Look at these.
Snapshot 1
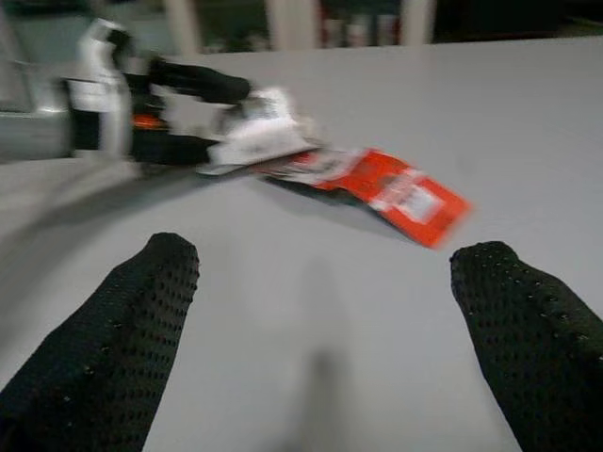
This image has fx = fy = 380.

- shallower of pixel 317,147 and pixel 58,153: pixel 58,153
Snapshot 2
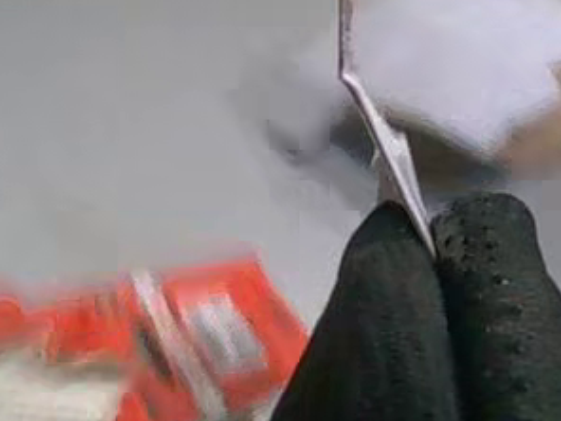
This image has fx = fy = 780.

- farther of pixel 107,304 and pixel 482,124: pixel 482,124
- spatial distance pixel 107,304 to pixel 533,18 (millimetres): 251
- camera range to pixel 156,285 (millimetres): 275
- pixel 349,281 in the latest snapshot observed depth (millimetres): 76
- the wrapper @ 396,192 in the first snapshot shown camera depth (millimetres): 254
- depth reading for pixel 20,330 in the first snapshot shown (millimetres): 196
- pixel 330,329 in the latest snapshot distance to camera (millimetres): 70
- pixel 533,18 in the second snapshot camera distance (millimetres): 375
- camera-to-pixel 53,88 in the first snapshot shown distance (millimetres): 245
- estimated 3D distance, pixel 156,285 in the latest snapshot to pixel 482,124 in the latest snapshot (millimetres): 144
